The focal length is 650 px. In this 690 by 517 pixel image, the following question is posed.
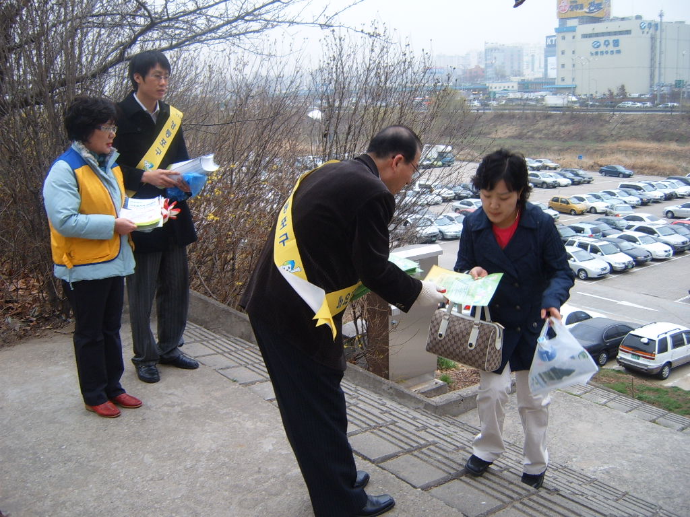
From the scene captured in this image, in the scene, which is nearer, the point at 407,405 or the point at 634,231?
the point at 407,405

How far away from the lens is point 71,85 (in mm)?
5438

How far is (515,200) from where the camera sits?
3.37 metres

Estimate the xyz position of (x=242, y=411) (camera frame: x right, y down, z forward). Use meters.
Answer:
(-0.63, 0.94, 4.02)

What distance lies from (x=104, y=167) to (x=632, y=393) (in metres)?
11.8

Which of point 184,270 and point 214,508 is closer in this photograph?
point 214,508

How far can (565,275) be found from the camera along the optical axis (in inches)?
133

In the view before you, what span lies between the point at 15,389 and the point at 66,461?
119 centimetres

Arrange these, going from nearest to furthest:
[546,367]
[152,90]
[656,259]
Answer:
[546,367] → [152,90] → [656,259]

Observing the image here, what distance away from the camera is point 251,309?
2752 millimetres

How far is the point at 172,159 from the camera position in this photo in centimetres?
427

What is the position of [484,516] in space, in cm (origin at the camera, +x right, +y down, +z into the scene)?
(64, 118, 300)

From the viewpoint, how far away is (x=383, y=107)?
853 cm

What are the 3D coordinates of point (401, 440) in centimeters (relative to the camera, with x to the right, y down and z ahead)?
(34, 107, 386)

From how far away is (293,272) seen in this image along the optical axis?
8.62 feet

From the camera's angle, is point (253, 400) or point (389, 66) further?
point (389, 66)

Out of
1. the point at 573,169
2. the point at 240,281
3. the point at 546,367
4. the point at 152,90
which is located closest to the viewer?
the point at 546,367

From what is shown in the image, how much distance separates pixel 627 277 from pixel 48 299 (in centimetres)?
2693

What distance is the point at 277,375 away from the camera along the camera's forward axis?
2760 millimetres

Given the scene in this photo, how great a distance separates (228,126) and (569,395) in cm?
571

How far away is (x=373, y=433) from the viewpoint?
3.89m

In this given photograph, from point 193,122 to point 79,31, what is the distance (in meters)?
3.81

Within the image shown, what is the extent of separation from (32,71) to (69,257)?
2.59 m
